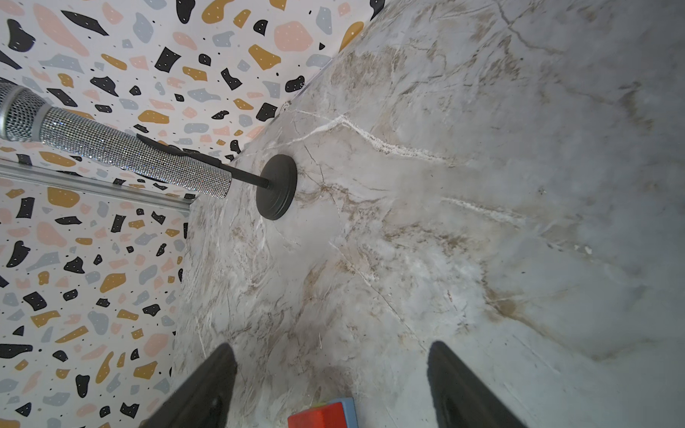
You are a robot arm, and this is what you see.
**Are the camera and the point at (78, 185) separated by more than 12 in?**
Yes.

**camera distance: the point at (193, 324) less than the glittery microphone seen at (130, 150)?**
No.

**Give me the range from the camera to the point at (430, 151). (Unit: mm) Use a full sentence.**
The estimated depth of the point at (430, 151) from the camera is 271 mm.

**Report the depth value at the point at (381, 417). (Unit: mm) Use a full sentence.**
The distance between the lens and the point at (381, 417) is 255 mm.

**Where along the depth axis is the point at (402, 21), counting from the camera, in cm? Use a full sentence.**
In this image, the depth of the point at (402, 21) is roughly 33.3 cm.

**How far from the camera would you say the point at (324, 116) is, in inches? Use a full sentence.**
From where the picture was taken, the point at (324, 116) is about 16.3 in away.

